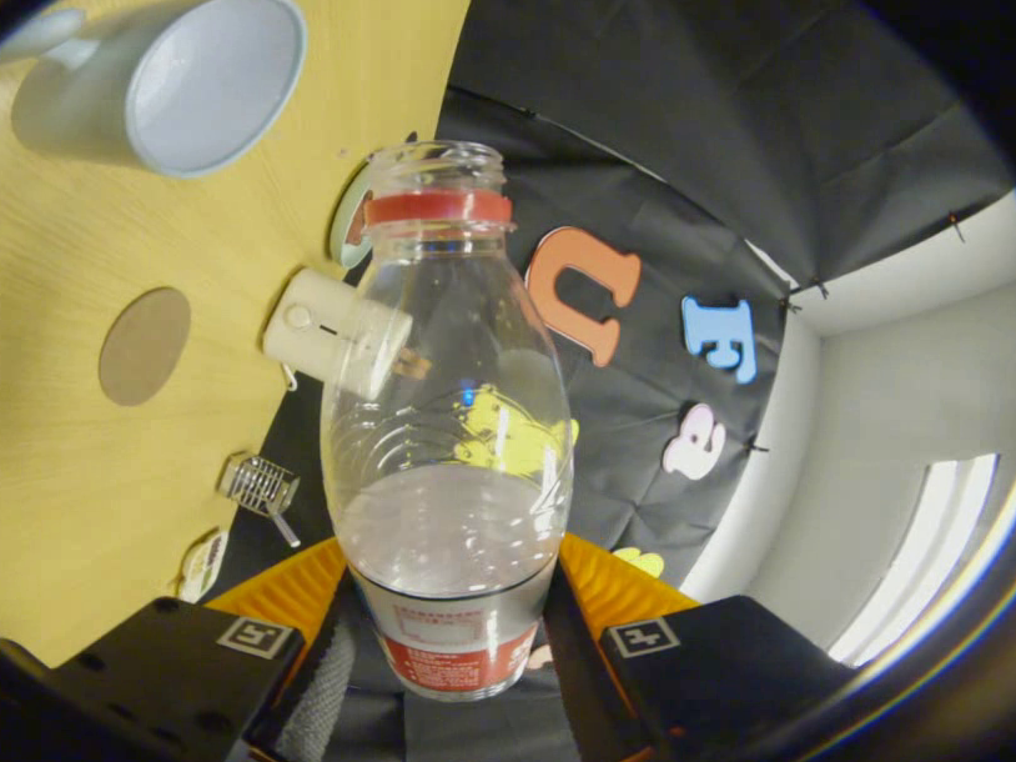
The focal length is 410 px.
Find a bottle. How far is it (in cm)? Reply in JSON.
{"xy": [443, 426], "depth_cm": 8.4}
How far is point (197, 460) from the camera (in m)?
0.40
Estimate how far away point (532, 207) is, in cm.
90.9
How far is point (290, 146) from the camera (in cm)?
27.5
